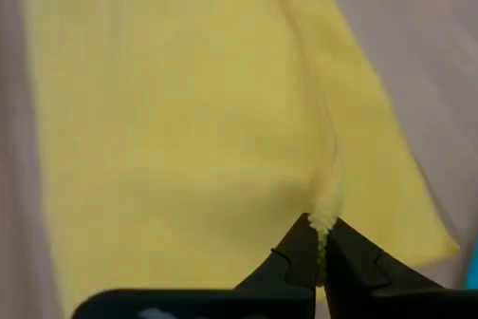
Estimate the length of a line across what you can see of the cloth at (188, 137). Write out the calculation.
Actual size ~ 22.7 cm
Endpoints: (41, 159), (391, 109)
Size in pixels = sqrt((391 - 41)**2 + (159 - 109)**2) = 354 px
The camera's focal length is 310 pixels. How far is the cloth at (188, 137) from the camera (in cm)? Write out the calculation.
Distance = focal length * actual size / size in pixels = 310 * 22.7 / 354 = 19.9 cm
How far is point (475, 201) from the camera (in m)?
0.206
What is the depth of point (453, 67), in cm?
24.7
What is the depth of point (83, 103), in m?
0.193
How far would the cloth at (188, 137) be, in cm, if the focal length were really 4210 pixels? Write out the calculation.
Distance = focal length * actual size / size in pixels = 4210 * 22.7 / 354 = 270.0 cm
